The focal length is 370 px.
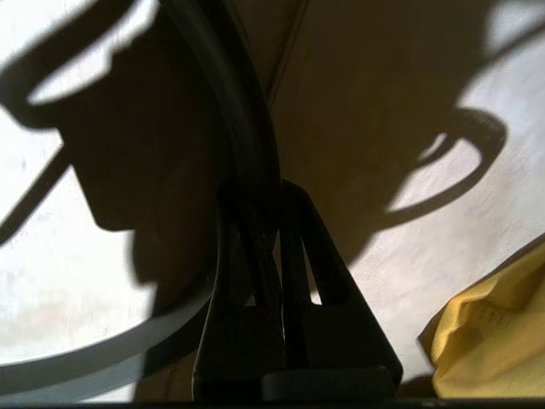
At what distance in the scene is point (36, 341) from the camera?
0.169 m

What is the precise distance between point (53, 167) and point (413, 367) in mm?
297

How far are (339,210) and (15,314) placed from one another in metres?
0.150

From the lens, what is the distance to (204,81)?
3.74 inches

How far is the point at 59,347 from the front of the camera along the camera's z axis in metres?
0.171

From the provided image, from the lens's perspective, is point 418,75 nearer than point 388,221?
Yes

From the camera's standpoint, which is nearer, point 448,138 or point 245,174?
point 245,174

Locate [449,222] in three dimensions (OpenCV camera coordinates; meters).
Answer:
(0.079, 0.008, 0.171)

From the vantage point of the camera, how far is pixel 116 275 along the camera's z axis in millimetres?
149

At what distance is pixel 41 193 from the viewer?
11.3 centimetres

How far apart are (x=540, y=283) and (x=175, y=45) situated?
0.213 metres

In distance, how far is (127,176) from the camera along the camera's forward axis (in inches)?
4.50

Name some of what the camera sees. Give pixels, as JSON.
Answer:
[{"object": "hoop", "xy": [46, 363]}]

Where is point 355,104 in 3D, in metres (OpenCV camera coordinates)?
(0.025, -0.031, 0.115)

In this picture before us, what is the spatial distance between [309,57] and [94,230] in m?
0.095

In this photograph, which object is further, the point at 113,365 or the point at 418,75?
the point at 113,365

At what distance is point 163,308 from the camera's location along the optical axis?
16.7cm

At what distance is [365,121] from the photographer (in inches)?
4.74
